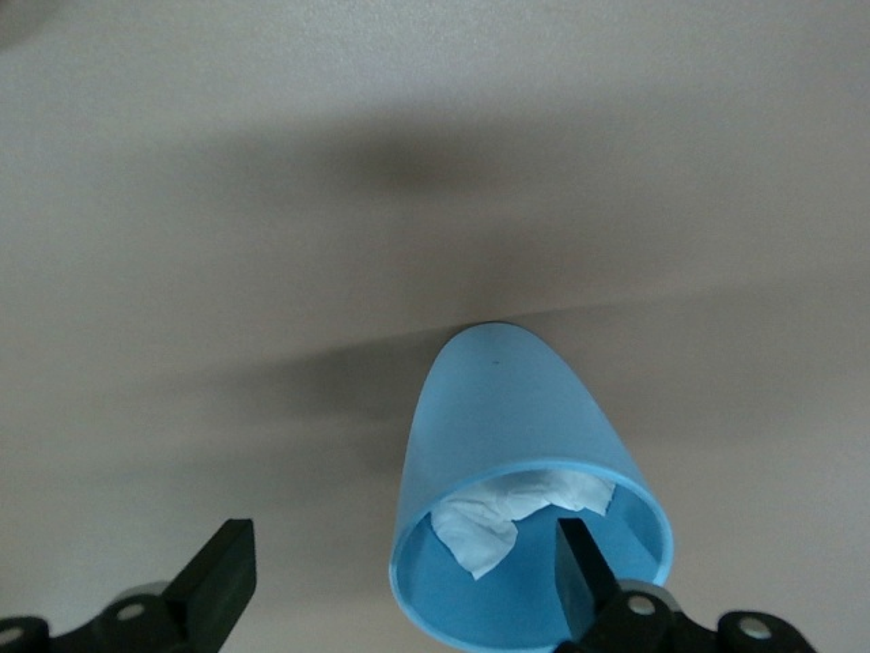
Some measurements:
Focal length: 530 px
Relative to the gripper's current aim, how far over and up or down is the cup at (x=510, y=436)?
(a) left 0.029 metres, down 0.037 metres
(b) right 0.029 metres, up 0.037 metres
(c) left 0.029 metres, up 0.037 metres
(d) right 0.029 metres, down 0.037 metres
(b) right 0.029 metres, up 0.037 metres

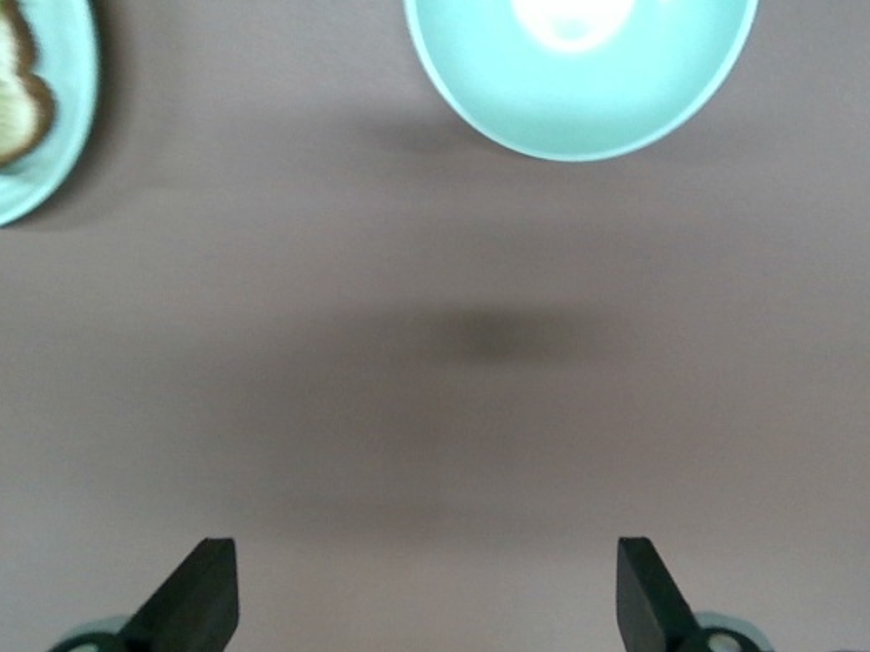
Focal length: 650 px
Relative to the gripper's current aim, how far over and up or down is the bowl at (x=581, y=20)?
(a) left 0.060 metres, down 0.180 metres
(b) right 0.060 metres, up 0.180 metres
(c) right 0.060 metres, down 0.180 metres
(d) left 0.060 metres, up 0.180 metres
(b) right 0.060 metres, up 0.180 metres

